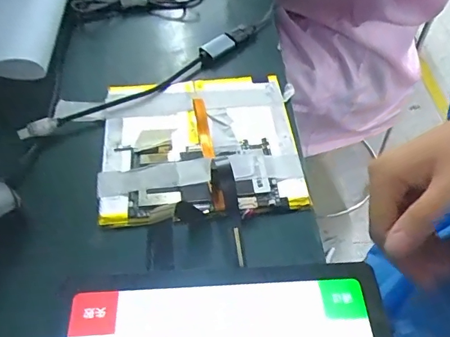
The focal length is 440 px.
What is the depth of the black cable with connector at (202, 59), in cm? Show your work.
Opposite edges: (21, 139), (261, 27)
True span ≈ 20.1 cm
Span in pixels = √((261 - 21)² + (139 - 27)²) = 265 px
Distance from the camera = focal length × true span / span in pixels = 440 × 20.1 / 265 = 33.4 cm
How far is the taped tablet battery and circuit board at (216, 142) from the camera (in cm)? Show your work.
Opposite edges: (97, 174), (298, 154)
True span ≈ 13.8 cm
Span in pixels = √((298 - 97)² + (174 - 154)²) = 202 px
Distance from the camera = focal length × true span / span in pixels = 440 × 13.8 / 202 = 30.1 cm
